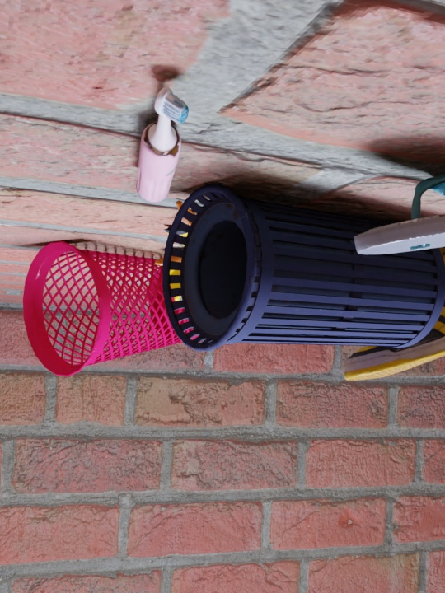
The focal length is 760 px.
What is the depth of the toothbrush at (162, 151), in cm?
48.9
